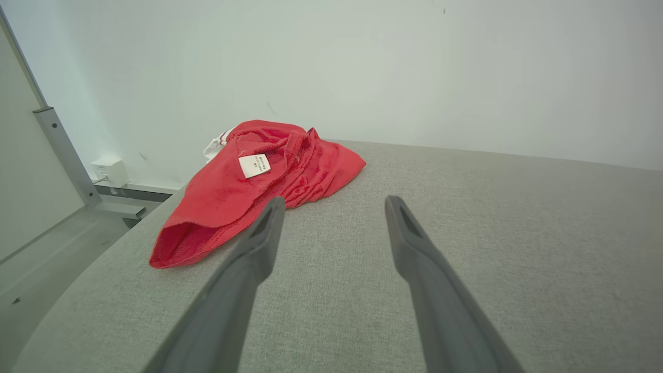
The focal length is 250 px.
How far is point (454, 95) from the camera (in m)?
0.584
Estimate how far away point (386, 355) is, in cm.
18.0
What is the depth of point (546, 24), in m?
0.492
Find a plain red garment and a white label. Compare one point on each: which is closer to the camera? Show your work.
Plain red garment: pixel (316, 166), depth ≈ 35.7 cm
White label: pixel (254, 163), depth ≈ 30.1 cm
Comparison: 30.1 < 35.7
Answer: white label
